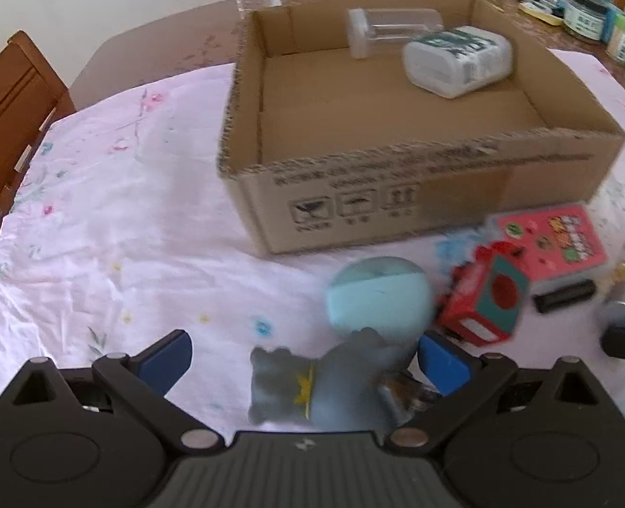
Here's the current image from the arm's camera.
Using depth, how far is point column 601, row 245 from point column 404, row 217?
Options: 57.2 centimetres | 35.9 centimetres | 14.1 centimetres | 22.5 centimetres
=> 14.1 centimetres
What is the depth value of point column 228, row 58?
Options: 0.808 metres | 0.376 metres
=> 0.376 metres
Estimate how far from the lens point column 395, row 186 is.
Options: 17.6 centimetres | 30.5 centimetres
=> 17.6 centimetres
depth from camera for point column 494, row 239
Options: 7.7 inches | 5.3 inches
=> 7.7 inches
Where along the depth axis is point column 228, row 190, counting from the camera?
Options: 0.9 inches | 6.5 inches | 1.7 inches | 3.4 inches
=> 6.5 inches
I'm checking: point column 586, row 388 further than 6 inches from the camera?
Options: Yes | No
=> No
